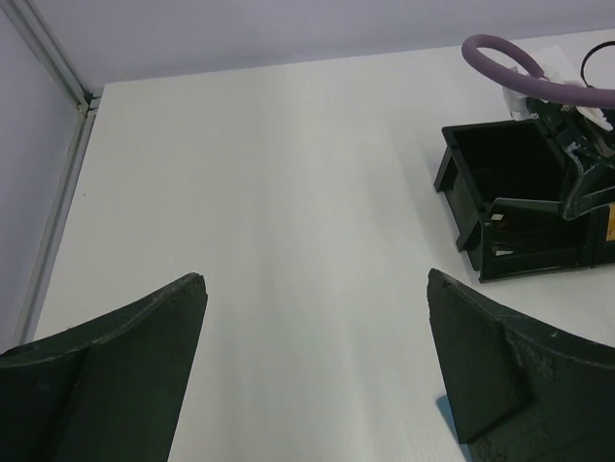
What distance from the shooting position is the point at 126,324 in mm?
92

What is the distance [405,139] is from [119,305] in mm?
430

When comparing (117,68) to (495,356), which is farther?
(117,68)

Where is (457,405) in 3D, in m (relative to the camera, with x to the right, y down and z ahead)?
(0.046, 0.053, 0.115)

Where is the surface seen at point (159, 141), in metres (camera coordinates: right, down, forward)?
(-0.221, -0.134, 0.569)

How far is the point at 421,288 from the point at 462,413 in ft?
1.04

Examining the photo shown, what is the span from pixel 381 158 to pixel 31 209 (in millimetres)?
491

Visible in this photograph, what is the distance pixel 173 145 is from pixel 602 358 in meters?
0.58

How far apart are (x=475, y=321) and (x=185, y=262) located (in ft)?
1.31

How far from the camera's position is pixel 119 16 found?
580 millimetres

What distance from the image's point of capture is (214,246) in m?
0.46

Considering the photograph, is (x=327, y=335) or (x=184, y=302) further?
(x=327, y=335)

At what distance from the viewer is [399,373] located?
14.59 inches

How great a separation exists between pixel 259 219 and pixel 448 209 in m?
0.24

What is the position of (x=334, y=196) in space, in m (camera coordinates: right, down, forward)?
(0.035, -0.044, 0.493)

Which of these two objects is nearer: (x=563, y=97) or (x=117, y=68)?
(x=563, y=97)

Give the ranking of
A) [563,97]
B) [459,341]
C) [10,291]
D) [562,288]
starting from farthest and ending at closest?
[10,291] > [562,288] > [563,97] > [459,341]

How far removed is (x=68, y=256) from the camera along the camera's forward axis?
46.8cm

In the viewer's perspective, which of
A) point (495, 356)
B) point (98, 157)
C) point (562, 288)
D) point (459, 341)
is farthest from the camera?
point (98, 157)

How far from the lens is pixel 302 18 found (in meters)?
0.61

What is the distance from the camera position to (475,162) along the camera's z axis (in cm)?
49.1

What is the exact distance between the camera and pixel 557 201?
1.236 ft

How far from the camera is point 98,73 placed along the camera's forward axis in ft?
2.13
